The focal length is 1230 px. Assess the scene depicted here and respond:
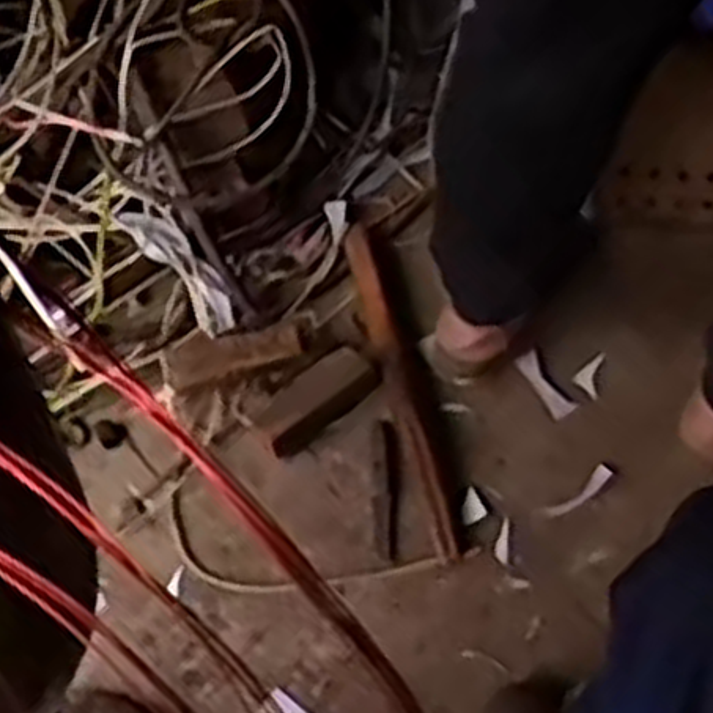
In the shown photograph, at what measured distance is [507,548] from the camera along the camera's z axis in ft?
3.572

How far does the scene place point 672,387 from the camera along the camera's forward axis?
3.793ft

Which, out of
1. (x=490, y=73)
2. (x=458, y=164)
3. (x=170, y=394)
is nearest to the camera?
(x=490, y=73)

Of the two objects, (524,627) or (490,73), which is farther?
(524,627)

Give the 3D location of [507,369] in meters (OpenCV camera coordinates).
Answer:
(0.146, 0.012, 1.184)

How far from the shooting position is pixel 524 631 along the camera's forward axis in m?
1.038

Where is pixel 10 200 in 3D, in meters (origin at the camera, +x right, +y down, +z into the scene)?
(-0.346, -0.156, 1.246)

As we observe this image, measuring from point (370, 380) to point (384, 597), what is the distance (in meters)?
0.220

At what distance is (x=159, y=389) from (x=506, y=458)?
0.338 metres

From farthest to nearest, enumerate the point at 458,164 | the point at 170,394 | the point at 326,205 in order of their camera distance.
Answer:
the point at 326,205, the point at 170,394, the point at 458,164

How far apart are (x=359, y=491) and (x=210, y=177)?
14.31 inches

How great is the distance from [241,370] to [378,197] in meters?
0.285

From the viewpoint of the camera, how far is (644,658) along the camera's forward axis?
57.1cm

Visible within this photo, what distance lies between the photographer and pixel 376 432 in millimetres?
1168

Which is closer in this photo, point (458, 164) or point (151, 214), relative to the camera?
point (458, 164)

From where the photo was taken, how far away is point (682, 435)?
1088mm

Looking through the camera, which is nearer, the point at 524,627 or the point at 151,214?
the point at 524,627

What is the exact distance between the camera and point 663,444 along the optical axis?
1105 millimetres

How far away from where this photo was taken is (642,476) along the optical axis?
3.604 ft

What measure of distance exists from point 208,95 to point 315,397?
0.346m

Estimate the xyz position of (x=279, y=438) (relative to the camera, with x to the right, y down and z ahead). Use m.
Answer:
(-0.072, 0.077, 1.150)

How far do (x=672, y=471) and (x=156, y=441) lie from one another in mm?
483

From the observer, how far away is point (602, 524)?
107.1 centimetres
